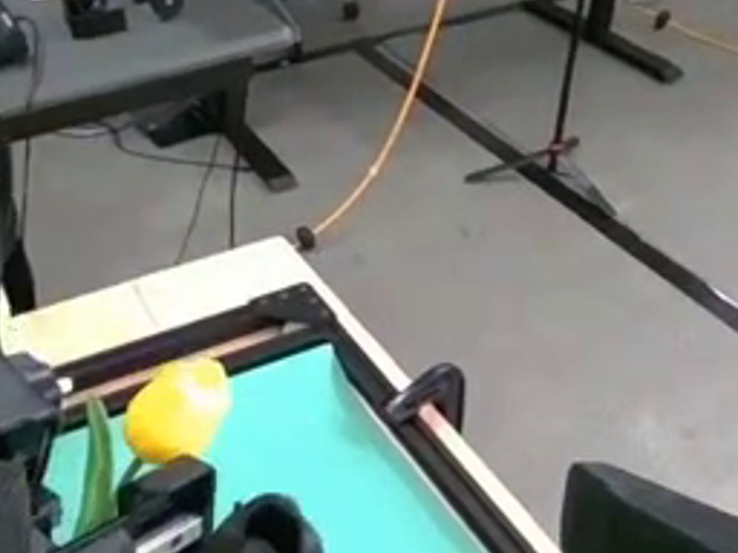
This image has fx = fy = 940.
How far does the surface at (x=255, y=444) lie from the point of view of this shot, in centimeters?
73.7 centimeters, roughly.
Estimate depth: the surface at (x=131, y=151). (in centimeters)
It's 278.9 centimeters away.
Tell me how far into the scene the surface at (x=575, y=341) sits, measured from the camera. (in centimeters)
The surface at (x=575, y=341) sits about 215.2 centimeters away.
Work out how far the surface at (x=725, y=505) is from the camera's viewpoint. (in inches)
70.6 inches.
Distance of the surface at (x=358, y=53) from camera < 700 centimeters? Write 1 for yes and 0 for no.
1
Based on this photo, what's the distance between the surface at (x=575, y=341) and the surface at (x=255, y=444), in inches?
About 59.6 inches.
